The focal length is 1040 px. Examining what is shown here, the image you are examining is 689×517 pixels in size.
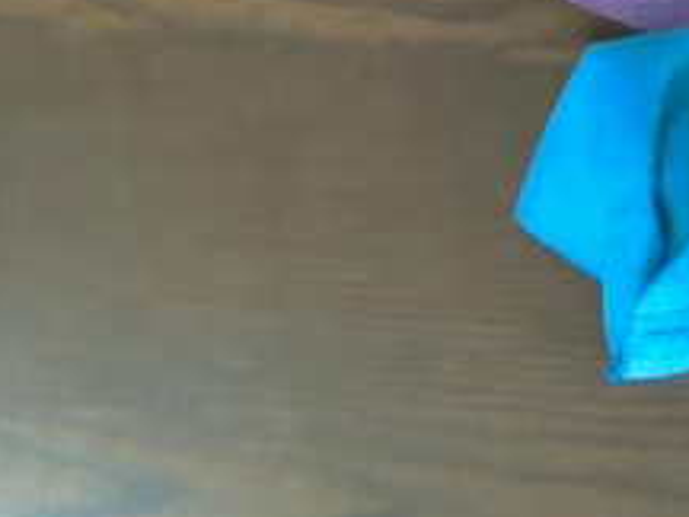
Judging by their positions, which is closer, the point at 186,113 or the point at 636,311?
the point at 636,311

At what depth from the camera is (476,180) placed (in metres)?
0.411

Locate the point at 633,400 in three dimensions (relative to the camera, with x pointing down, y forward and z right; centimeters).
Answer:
(5.2, 39.6, 10.8)

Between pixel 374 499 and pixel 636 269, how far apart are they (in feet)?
0.417

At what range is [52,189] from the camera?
1.355 ft

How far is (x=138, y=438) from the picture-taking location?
39.7 centimetres

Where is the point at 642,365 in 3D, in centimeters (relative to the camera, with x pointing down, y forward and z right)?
(3.7, 37.0, 10.5)

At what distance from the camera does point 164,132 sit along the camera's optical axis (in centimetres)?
41.6

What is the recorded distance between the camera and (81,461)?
396 millimetres

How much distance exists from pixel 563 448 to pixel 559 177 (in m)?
0.101

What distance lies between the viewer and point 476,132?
0.414 m

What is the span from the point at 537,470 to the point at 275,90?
0.179 m

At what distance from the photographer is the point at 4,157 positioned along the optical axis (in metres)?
0.416

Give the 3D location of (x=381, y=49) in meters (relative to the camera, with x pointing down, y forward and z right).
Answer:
(-0.086, 0.421, 0.015)

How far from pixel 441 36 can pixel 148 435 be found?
0.196 m

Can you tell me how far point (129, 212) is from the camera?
0.411 meters

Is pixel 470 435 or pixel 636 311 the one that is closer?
pixel 636 311

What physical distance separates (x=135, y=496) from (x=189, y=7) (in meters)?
0.196

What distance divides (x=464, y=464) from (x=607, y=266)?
90 millimetres

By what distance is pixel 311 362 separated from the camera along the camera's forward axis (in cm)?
40.0
